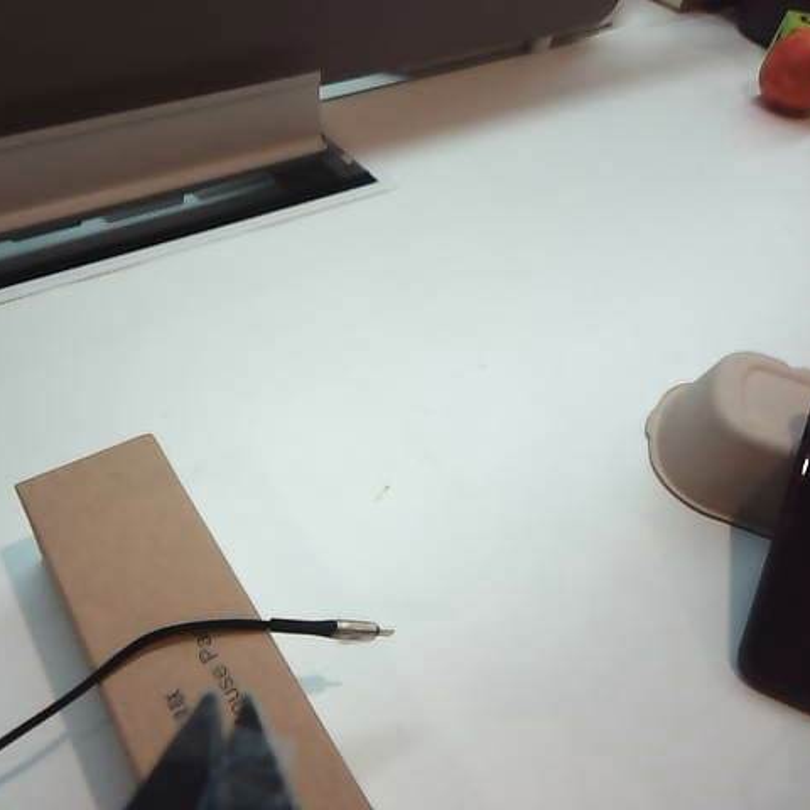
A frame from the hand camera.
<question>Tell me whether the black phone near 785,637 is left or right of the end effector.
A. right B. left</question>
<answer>A</answer>
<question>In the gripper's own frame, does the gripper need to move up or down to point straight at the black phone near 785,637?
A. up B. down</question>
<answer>B</answer>
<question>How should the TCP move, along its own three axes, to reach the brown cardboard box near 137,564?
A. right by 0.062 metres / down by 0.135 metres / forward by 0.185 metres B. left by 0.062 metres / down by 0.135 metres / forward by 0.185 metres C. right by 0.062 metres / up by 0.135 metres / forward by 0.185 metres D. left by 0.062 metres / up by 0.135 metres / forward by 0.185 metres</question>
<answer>B</answer>
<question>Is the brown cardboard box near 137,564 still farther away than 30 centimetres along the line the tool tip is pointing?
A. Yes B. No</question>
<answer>B</answer>
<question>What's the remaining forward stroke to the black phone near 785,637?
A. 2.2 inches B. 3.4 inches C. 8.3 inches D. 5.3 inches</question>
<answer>C</answer>
